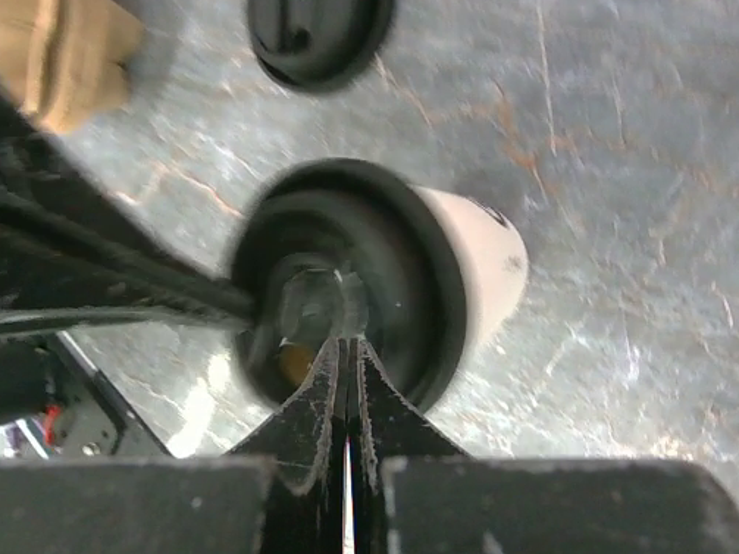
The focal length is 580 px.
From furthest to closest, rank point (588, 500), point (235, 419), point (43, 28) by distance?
point (235, 419) → point (43, 28) → point (588, 500)

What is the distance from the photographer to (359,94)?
0.292m

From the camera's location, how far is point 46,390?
0.444 m

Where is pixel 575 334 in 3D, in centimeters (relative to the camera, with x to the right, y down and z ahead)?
(8.9, 2.5, 25.2)

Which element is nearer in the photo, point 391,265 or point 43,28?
point 391,265

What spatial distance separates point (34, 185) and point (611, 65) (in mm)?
214

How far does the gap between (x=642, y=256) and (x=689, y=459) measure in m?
0.089

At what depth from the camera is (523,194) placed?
25.6cm

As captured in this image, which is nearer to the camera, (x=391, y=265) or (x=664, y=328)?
(x=391, y=265)

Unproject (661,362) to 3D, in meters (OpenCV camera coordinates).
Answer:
(0.119, 0.035, 0.236)

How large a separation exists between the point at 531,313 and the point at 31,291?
20.3cm

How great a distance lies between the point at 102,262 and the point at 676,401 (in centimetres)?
22.0

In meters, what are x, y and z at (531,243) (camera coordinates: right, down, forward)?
(0.072, -0.015, 0.257)

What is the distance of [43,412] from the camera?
1.491ft

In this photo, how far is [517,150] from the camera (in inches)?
10.05

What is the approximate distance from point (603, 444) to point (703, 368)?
2.08 inches

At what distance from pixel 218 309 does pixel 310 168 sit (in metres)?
0.051

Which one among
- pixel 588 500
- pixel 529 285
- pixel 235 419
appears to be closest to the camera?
pixel 588 500

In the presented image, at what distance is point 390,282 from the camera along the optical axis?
15.5 centimetres

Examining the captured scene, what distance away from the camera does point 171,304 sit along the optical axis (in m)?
0.150

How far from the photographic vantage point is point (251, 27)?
0.984ft

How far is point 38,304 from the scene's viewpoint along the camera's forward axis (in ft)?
0.395
